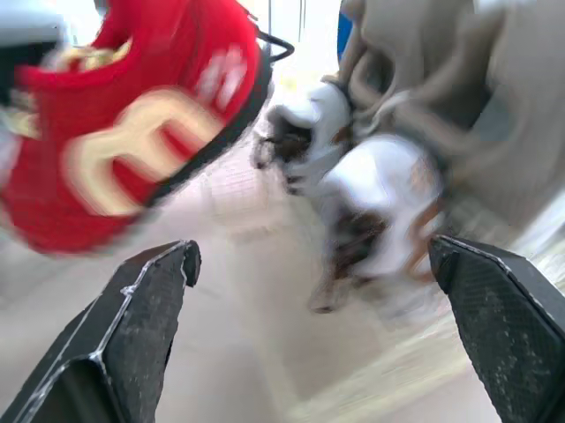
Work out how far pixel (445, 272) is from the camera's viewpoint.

Maybe 3.8 in.

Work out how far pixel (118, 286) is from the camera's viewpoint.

Maybe 2.7 in.

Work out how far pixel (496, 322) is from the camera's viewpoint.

Maybe 2.9 in.

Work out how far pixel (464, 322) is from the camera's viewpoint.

Maybe 3.4 in.

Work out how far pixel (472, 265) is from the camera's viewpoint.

Maybe 3.3 in.

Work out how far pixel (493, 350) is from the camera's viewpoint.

Maybe 2.9 in.

